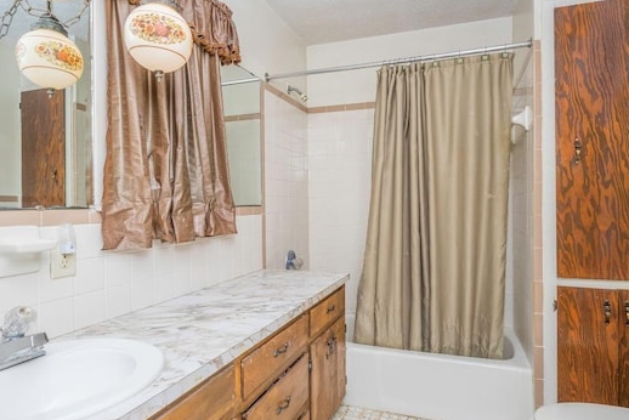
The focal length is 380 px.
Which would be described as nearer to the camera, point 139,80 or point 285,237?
point 139,80

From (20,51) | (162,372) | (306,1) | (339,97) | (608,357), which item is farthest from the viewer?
(339,97)

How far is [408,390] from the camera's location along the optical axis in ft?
6.61

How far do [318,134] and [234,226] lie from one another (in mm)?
1427

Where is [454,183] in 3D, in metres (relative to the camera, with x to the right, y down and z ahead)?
(0.79, -0.15, 2.12)

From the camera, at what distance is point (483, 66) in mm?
2099

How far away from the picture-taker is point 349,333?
2.67 m

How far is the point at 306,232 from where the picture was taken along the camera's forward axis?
2951 millimetres

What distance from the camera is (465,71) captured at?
2.14 m

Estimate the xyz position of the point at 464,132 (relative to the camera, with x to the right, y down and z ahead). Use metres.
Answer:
(0.85, -0.44, 2.13)

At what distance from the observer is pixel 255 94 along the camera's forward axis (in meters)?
2.23

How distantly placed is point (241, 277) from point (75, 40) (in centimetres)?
121

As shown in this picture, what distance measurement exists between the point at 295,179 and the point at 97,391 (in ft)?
6.58

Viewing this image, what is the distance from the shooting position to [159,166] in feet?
4.80

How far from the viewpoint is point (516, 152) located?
2.29 metres

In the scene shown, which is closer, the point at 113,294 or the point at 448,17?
the point at 113,294

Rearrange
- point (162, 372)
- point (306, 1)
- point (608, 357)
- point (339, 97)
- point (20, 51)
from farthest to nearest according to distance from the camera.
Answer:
point (339, 97) → point (306, 1) → point (608, 357) → point (20, 51) → point (162, 372)

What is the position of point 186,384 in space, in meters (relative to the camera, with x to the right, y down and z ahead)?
(-0.28, 0.38, 0.83)

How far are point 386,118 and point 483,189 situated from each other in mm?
700

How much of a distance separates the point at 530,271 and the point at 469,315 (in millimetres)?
419

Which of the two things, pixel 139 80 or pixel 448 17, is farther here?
pixel 448 17

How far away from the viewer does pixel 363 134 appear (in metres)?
2.88

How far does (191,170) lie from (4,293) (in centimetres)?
76
